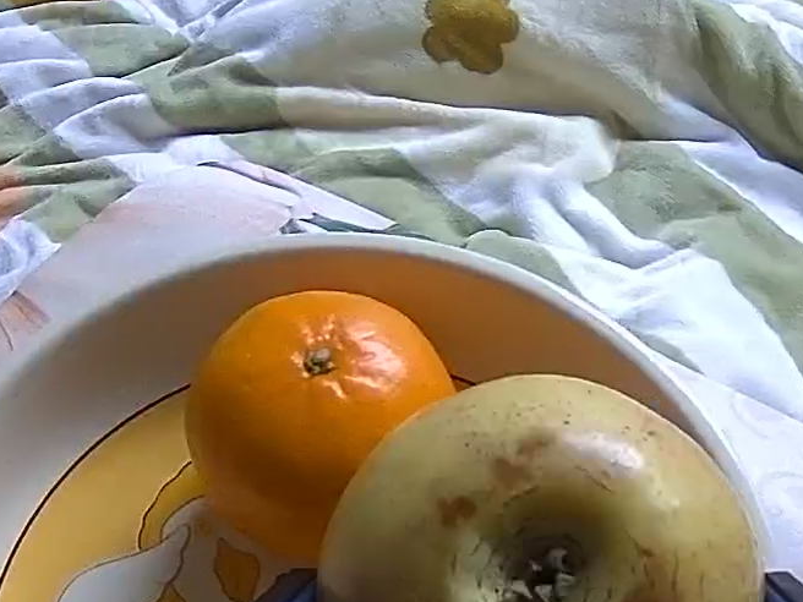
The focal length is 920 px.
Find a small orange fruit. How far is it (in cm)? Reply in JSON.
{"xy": [315, 376], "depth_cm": 17.1}
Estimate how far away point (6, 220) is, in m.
0.520
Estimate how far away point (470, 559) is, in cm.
11.2
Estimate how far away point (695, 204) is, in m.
0.518
